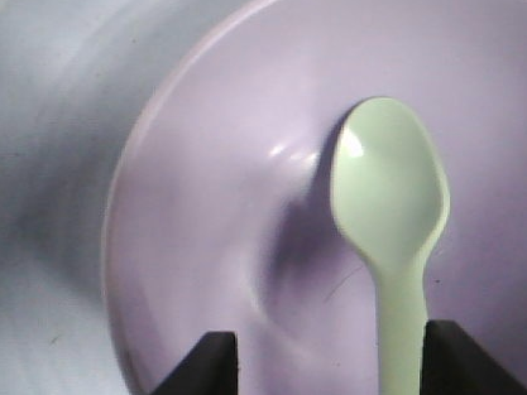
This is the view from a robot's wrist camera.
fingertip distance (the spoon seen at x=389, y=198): 7 cm
